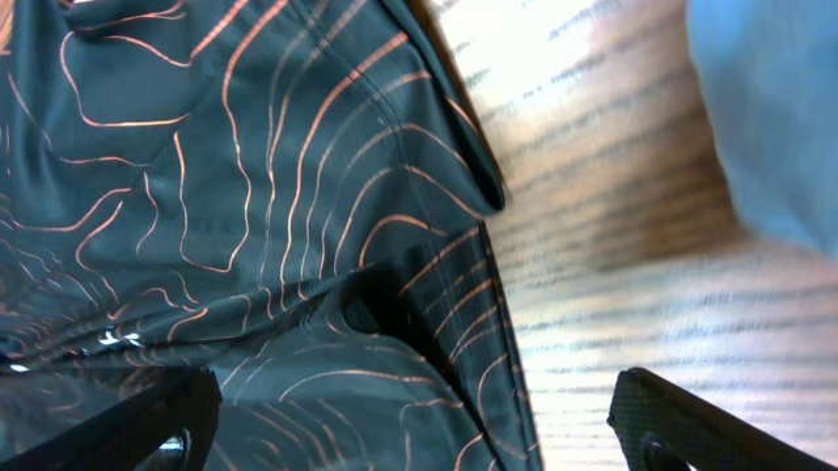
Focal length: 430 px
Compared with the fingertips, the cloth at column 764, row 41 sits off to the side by 2.2 inches right.
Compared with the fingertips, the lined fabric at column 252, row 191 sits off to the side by 2.4 inches left.
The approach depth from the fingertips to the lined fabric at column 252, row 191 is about 2.9 inches.
